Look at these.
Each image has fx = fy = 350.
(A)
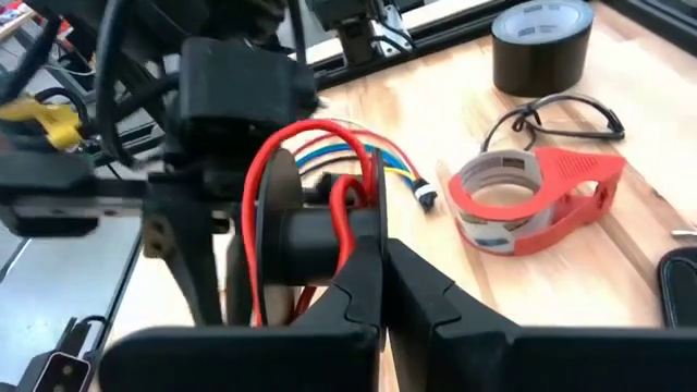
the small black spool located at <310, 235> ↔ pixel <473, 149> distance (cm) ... 33.4
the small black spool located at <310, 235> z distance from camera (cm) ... 12.3
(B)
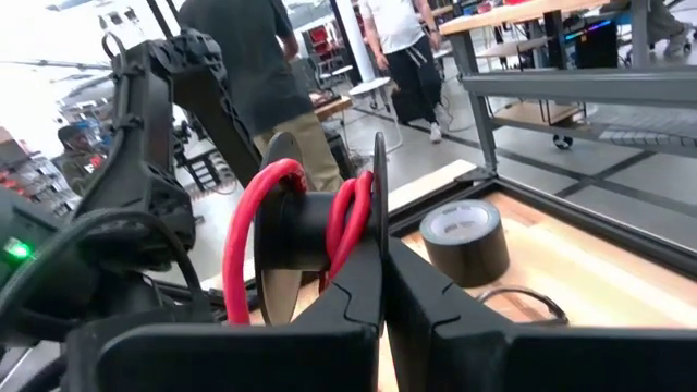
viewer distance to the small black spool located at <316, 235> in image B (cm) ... 12.4
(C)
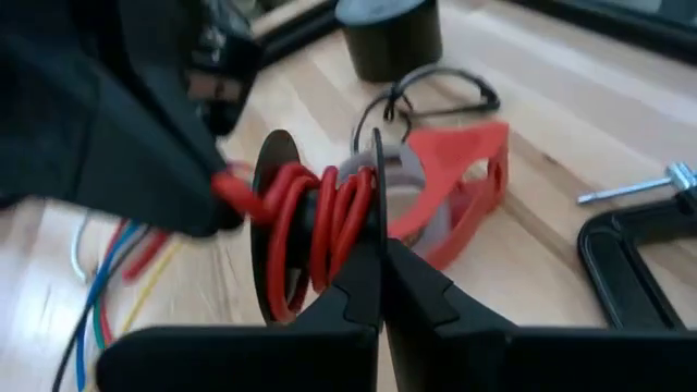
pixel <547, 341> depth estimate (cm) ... 3.4
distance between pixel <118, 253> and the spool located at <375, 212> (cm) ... 34.1
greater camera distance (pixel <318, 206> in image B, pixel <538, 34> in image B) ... pixel <538, 34> in image B
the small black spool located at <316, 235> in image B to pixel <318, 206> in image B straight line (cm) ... 1.1
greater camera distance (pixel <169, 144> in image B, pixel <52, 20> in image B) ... pixel <52, 20> in image B
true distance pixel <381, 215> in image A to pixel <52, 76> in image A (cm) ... 413.3
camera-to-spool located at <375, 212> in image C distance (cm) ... 10.5
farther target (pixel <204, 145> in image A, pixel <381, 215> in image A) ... pixel <204, 145> in image A
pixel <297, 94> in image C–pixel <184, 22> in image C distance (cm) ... 30.5
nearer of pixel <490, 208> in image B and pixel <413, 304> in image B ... pixel <413, 304> in image B
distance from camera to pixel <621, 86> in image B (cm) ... 112.9
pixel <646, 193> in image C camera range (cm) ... 22.6
